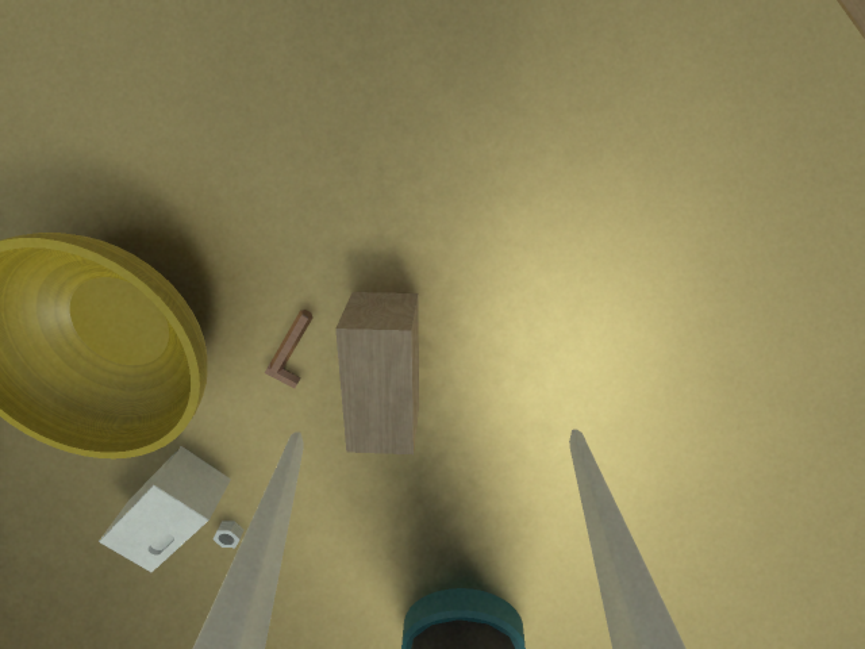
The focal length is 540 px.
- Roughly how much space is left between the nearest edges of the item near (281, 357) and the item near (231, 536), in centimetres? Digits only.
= 12.5
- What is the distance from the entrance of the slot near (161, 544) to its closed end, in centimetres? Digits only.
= 0.3
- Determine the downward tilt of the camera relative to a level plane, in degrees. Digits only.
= 63
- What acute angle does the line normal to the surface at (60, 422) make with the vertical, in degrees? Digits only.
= 75
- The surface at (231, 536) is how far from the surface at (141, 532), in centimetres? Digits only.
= 5.7
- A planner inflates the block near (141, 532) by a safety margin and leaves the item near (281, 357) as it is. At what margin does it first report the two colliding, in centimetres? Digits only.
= 8.6
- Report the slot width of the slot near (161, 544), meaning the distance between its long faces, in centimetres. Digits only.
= 0.8
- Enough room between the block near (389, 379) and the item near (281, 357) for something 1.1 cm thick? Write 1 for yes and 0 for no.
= 1
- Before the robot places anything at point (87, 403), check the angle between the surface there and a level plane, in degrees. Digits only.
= 48
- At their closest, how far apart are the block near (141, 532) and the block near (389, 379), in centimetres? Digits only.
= 10.7
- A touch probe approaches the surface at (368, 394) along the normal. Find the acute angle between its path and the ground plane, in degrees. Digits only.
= 90
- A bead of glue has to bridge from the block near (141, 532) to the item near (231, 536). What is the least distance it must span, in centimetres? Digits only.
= 1.7
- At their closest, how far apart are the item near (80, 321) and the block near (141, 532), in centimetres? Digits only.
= 2.8
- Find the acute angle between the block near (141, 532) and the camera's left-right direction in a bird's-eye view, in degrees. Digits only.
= 46
